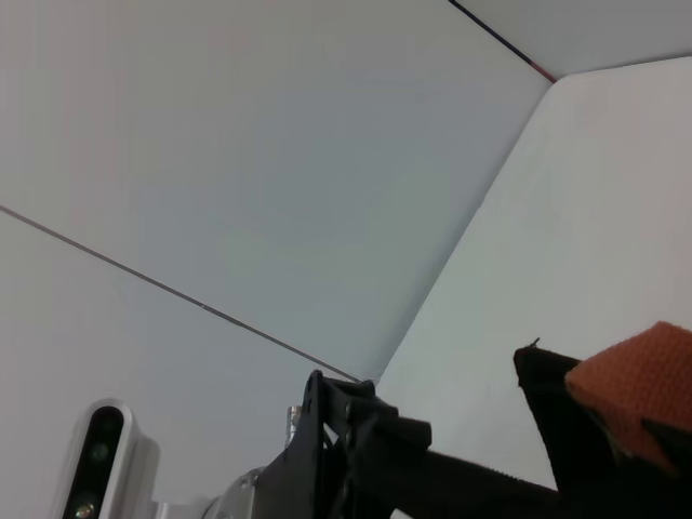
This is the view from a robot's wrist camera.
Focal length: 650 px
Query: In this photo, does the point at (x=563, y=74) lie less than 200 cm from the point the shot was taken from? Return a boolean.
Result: True
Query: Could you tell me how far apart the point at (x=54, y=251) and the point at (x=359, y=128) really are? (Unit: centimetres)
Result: 33.2
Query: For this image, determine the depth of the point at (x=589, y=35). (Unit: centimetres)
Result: 61.6
